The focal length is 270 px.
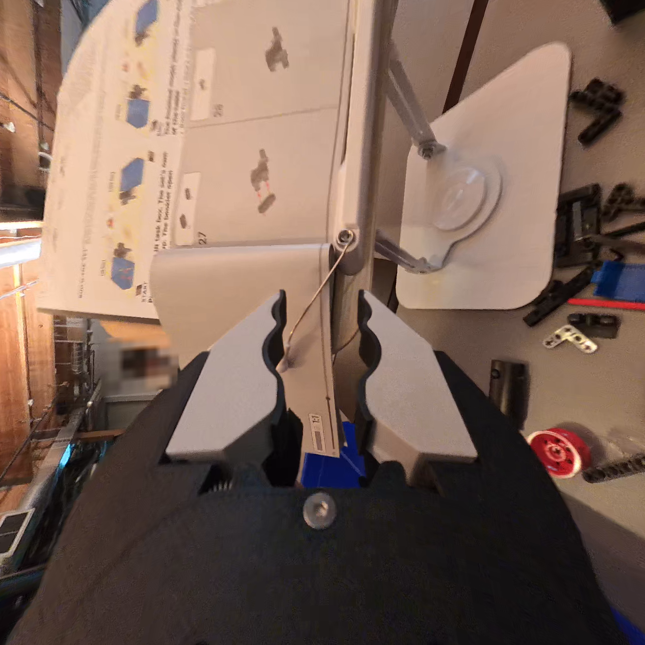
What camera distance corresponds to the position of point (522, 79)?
24.4 centimetres

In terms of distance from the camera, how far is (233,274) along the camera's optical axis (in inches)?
6.69

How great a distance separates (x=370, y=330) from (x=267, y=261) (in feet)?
0.290

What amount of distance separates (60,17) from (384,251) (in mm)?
8262

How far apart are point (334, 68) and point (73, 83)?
12.09 inches

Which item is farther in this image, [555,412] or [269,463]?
[555,412]

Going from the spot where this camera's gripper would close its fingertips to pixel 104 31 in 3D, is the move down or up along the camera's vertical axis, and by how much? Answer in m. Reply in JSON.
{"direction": "up", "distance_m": 0.250}

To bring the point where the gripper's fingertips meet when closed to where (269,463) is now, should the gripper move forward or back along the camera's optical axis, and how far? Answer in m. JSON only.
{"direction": "forward", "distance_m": 0.022}

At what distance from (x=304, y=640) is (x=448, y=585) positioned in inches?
0.87

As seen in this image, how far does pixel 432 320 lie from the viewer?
311mm

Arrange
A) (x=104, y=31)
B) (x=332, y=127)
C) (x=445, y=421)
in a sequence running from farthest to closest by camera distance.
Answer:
1. (x=104, y=31)
2. (x=332, y=127)
3. (x=445, y=421)

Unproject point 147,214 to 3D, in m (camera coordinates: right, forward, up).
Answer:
(-0.138, 0.213, 0.085)

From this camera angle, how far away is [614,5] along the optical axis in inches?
7.23

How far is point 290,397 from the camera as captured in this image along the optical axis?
0.645 feet

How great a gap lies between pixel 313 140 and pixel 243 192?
57 millimetres

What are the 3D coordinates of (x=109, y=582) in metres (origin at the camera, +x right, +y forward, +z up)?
(-0.032, 0.041, -0.040)

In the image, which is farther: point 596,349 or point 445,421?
point 596,349

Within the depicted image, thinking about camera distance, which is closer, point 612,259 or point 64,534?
point 64,534

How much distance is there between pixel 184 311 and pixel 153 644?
17.4cm

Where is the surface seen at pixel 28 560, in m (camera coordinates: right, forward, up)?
(-4.558, 4.198, -3.687)

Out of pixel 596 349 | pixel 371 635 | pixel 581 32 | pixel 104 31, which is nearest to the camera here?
pixel 371 635

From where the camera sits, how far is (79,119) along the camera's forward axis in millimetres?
269

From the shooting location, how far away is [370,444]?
2.84 inches

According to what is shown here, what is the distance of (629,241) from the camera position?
175 millimetres

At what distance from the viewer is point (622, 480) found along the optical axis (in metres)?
0.175

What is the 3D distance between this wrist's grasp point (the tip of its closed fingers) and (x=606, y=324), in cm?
19.4

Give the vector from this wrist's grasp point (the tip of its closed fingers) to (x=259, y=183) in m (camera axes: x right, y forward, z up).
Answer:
(-0.042, 0.029, 0.077)
